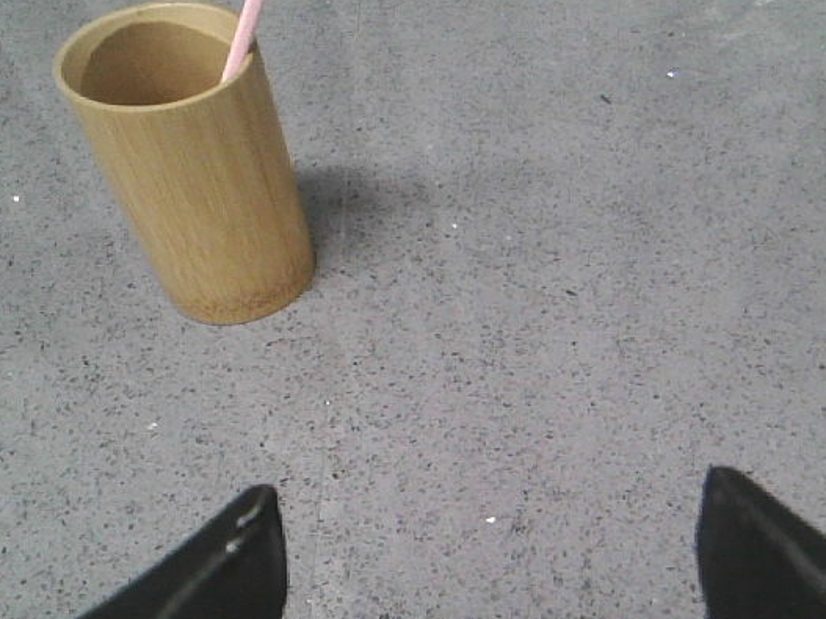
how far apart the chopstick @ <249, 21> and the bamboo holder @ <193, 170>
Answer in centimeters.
I'd say 6.2 cm.
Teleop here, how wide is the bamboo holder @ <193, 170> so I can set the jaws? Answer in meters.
0.075 m or so.
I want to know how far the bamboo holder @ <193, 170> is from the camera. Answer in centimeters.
31.1 cm.
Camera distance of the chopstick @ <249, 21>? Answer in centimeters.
About 30.2 cm from the camera.
